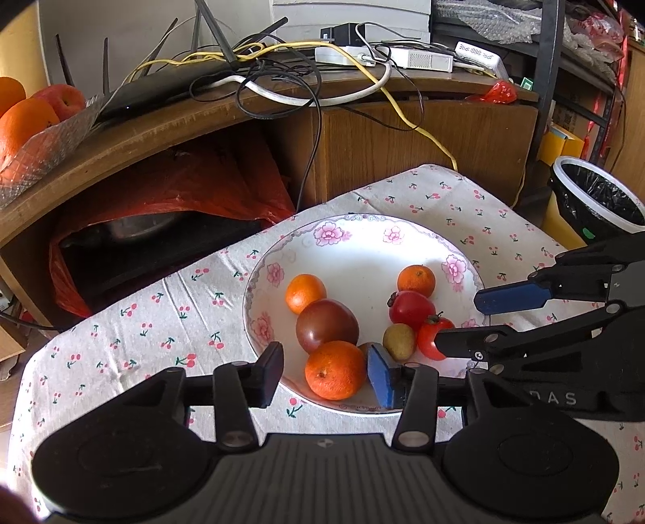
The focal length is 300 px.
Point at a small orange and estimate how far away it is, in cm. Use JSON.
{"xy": [306, 293], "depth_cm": 21.9}
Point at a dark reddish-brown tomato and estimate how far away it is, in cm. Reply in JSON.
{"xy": [327, 326], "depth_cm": 18.5}
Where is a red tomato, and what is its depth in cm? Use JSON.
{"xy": [410, 310], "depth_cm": 20.5}
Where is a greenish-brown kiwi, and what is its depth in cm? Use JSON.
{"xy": [398, 342], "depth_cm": 19.3}
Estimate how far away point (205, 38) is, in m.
0.429
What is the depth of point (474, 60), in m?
0.426
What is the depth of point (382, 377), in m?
0.117
